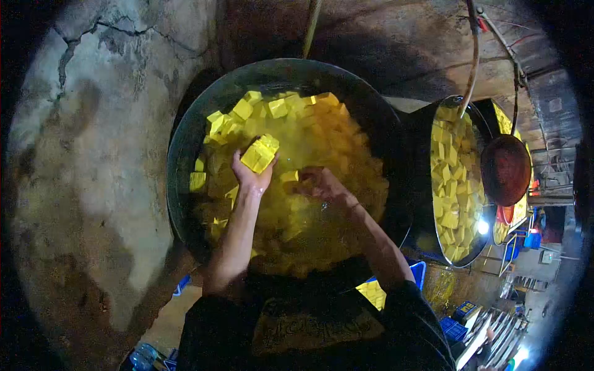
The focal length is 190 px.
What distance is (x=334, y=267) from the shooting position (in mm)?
482

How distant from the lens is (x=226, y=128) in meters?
0.466

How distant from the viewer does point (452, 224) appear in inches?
16.18

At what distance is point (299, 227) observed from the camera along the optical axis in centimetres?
51.1

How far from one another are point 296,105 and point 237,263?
0.437 metres

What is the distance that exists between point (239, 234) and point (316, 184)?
19.9 centimetres

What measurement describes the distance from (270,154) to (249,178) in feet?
0.242

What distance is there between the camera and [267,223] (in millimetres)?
512

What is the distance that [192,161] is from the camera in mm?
438

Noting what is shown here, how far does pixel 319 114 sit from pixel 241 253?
425 millimetres

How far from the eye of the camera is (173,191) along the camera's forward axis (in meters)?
0.347

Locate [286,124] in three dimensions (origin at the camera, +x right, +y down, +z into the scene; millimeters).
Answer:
(-30, -183, 533)

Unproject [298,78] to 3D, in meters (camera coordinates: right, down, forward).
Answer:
(0.007, -0.306, 0.473)

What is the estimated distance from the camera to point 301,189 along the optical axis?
0.440 metres

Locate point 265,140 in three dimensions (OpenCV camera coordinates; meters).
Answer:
(-0.072, -0.109, 0.426)

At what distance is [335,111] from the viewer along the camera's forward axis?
0.528 meters
